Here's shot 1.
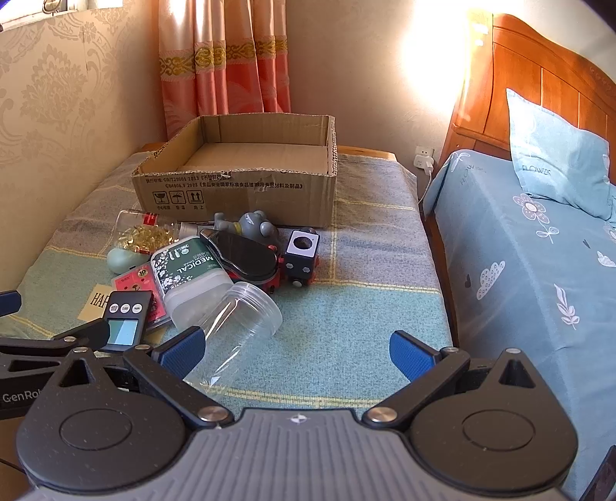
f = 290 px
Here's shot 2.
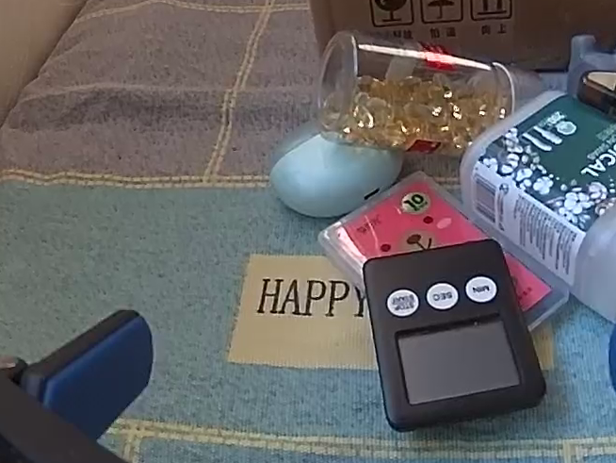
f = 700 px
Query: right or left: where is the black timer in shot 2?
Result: right
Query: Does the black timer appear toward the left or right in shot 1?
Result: left
